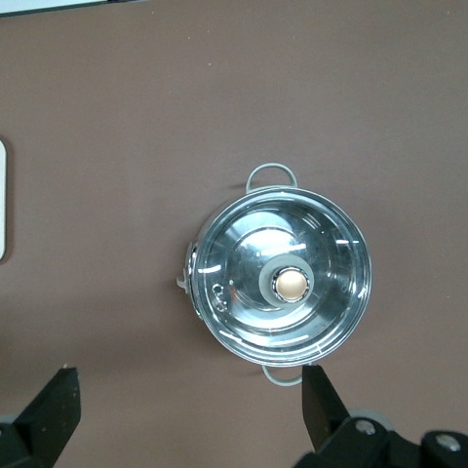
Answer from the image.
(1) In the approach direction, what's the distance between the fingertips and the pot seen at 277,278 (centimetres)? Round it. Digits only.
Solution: 29
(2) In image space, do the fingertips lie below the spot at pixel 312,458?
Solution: no
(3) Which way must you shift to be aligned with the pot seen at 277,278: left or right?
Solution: right
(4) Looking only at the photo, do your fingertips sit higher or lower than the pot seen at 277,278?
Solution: lower
